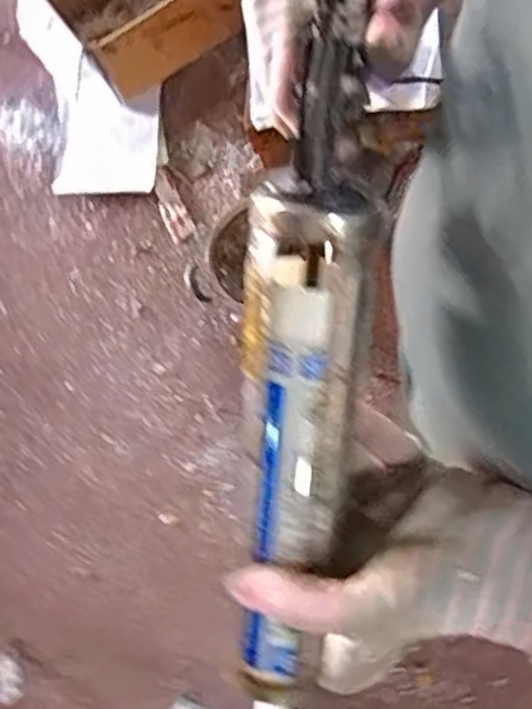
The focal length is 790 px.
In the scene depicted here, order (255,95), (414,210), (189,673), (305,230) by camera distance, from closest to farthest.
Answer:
(305,230) < (414,210) < (255,95) < (189,673)

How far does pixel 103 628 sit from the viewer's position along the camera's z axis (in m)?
1.45

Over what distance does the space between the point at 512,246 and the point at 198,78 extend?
155.7 cm

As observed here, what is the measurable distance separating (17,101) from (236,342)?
0.75 metres

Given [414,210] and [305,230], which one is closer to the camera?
[305,230]

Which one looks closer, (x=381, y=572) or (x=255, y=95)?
(x=381, y=572)

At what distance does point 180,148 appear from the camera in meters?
1.72

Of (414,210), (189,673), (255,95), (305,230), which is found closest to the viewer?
(305,230)

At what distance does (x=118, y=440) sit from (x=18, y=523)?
23.8 cm

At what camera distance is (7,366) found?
1.58 meters

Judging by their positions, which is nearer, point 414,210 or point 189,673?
point 414,210

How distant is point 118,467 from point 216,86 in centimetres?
82.2

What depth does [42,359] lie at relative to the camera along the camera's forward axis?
1.58 m

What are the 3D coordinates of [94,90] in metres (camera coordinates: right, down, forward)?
(-0.352, -0.547, 1.738)

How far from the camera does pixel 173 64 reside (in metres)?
1.66

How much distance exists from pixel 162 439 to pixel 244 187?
0.54 metres

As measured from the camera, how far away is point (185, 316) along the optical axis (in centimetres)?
159.9

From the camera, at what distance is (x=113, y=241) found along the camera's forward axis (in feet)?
5.44

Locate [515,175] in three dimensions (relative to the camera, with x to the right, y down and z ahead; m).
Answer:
(0.085, -0.060, 0.265)

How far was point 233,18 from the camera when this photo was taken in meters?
1.67

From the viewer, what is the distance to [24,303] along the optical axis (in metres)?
1.62

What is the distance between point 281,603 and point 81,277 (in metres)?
1.37

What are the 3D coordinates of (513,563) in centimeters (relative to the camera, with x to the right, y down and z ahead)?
(10.7, 9.0, 32.4)
